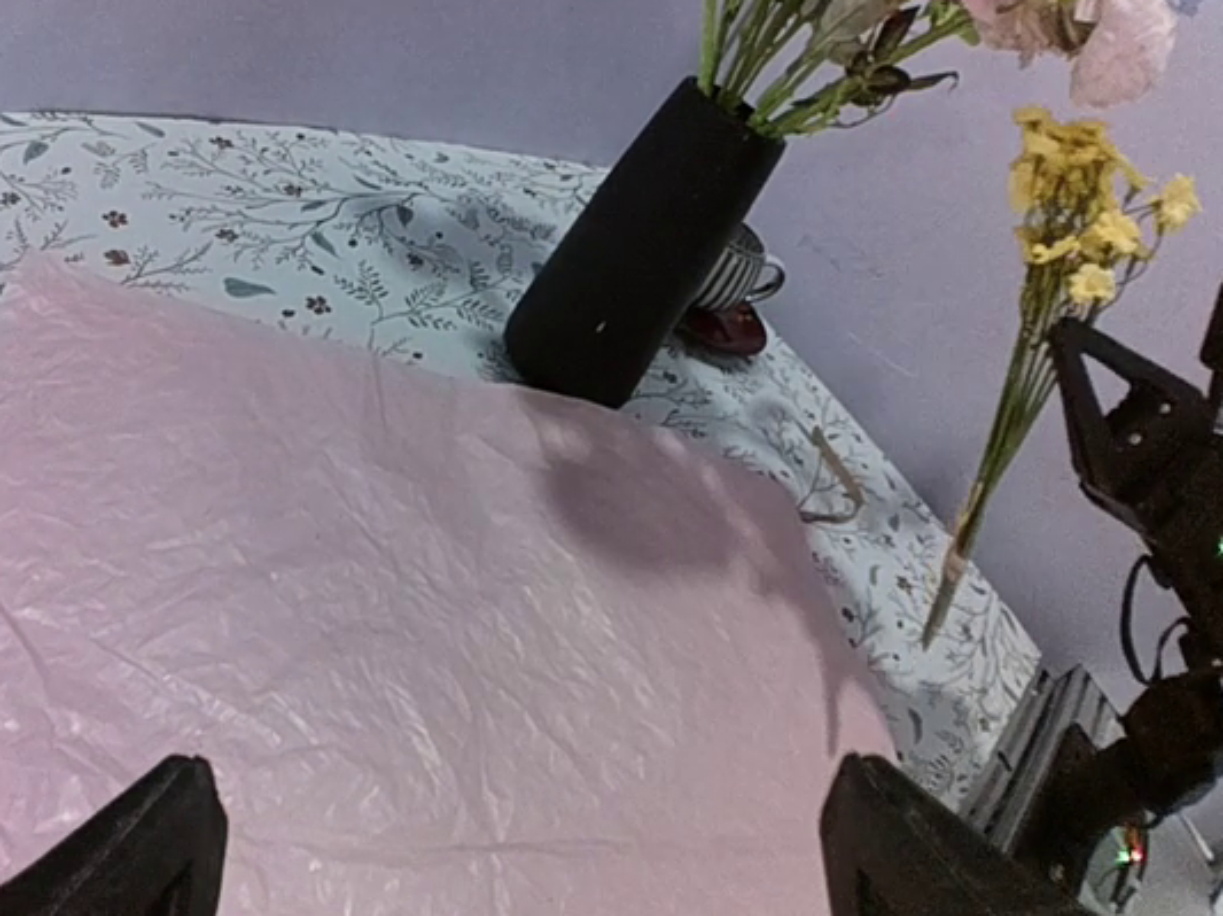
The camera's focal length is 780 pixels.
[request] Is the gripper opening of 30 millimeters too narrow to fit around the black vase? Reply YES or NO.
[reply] YES
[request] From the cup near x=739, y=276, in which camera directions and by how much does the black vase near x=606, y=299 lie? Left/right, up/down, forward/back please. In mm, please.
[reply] 138 millimeters to the left, 50 millimeters down and 193 millimeters back
